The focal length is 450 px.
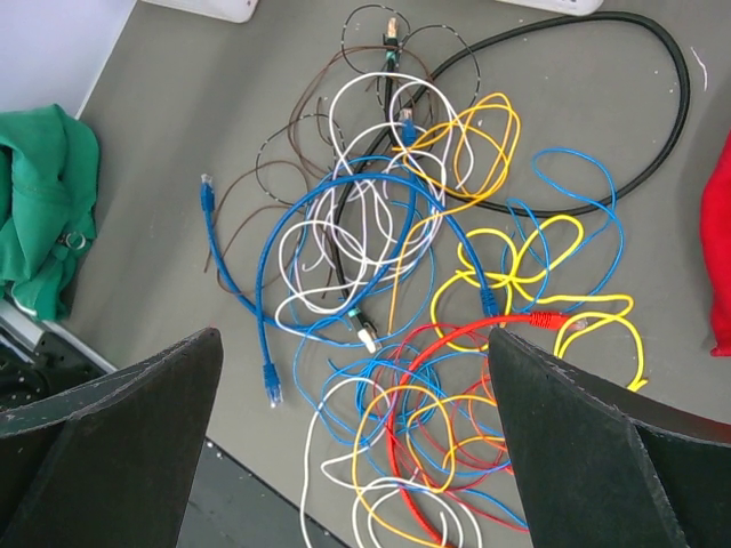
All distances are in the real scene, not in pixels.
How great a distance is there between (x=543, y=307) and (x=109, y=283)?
0.49 m

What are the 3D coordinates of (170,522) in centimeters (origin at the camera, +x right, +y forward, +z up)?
(-4.8, 10.9, -6.0)

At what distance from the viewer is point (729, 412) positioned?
1.059 feet

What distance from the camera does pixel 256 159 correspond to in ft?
1.62

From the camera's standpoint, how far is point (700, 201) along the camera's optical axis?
0.32 meters

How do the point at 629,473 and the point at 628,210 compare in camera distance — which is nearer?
the point at 629,473

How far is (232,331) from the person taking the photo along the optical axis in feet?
1.55

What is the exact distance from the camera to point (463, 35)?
1.431 ft

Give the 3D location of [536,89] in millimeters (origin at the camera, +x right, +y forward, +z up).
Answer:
(156, 406, 172)

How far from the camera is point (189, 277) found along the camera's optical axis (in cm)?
50.1

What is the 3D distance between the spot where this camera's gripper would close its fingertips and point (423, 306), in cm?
26.3

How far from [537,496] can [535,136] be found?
14.18 inches

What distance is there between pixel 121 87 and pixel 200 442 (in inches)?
24.01

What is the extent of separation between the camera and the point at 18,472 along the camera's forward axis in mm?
61

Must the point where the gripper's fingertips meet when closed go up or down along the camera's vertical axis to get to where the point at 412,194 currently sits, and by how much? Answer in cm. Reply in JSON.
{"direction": "up", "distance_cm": 9.6}

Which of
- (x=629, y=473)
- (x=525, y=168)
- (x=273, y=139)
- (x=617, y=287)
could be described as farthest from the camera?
(x=273, y=139)

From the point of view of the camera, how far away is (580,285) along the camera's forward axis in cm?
36.9

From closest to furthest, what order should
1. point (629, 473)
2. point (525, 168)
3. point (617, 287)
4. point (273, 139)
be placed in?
point (629, 473), point (617, 287), point (525, 168), point (273, 139)

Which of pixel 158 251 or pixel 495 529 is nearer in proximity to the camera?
pixel 495 529

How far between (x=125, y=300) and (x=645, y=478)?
565mm

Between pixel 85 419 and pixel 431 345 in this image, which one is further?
pixel 431 345

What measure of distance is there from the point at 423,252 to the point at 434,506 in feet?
0.72

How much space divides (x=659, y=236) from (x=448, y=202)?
174mm

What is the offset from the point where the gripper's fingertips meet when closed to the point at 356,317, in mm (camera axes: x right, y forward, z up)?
(-4, 265, -17)

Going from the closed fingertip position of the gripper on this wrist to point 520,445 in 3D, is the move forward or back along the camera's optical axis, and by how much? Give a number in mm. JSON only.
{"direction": "back", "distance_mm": 30}

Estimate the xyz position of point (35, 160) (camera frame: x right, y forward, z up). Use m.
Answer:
(-0.356, 0.477, 0.127)

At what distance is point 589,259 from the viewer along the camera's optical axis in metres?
0.37
